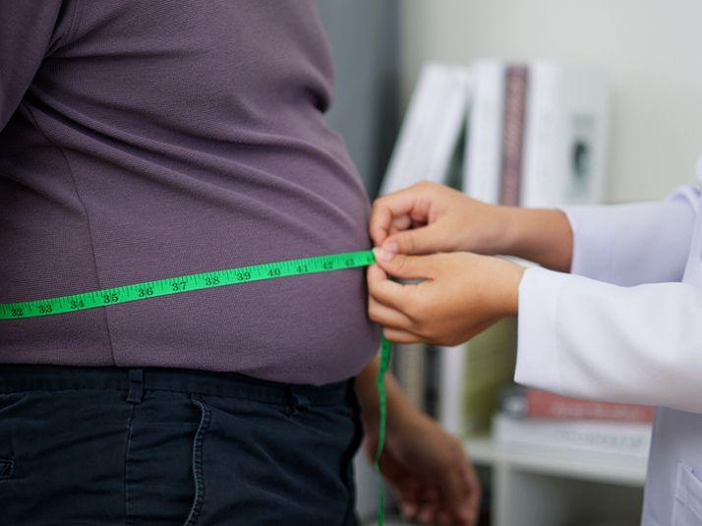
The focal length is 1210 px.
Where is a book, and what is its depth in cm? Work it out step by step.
Position in the image: (574, 436)
Opposite edges: (494, 428), (649, 439)
Span in the image = √((649 - 494)² + (439 - 428)²) = 155 px
Physical span ≈ 20.1 cm
Distance = focal length · physical span / span in the image = 1210 · 20.1 / 155 = 156.9 cm
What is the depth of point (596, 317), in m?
0.944
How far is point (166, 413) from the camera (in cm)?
90.1
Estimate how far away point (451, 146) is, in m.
1.658
